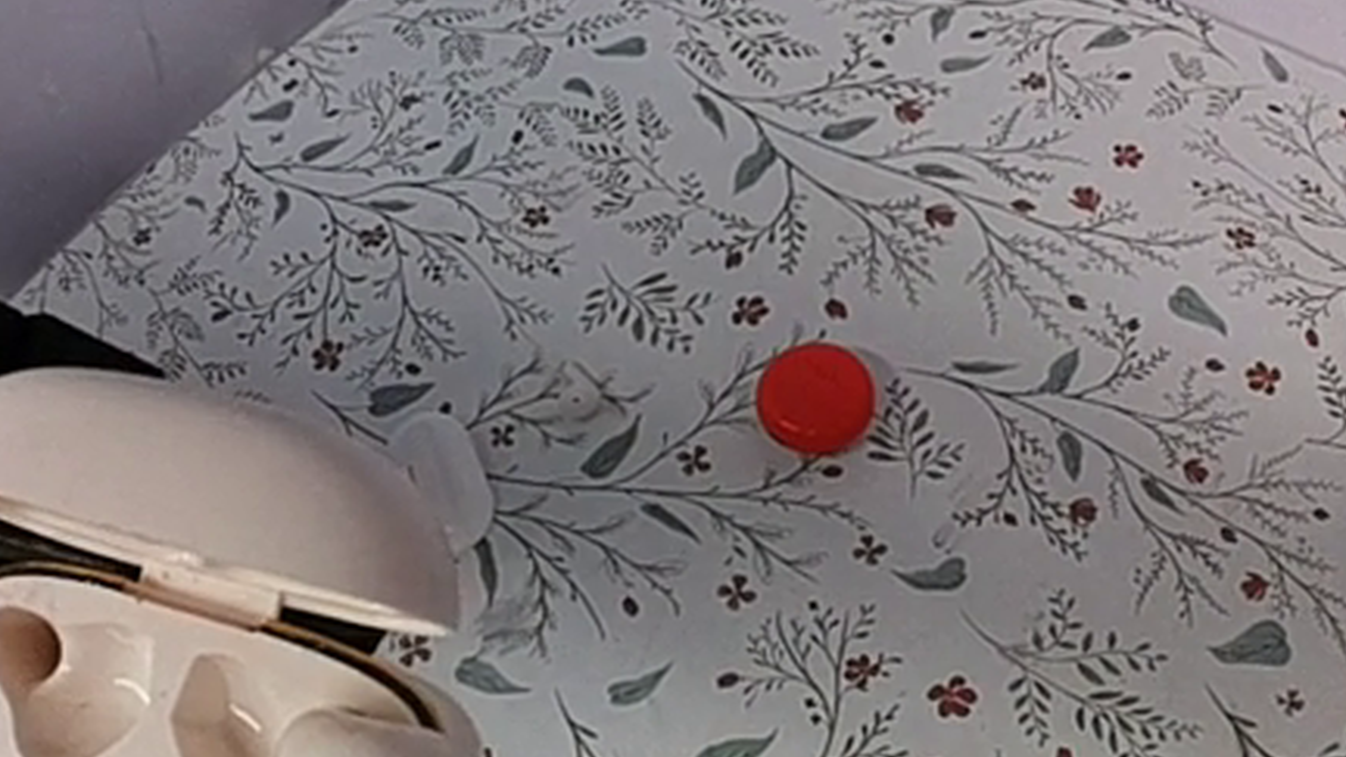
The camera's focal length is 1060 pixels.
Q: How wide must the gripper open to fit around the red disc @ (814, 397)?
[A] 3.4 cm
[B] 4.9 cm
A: [B] 4.9 cm
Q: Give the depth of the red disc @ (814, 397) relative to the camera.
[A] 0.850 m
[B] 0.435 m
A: [B] 0.435 m
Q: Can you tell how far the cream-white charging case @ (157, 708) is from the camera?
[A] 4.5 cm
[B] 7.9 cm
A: [B] 7.9 cm
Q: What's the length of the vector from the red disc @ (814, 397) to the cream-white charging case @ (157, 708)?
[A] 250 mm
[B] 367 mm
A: [B] 367 mm
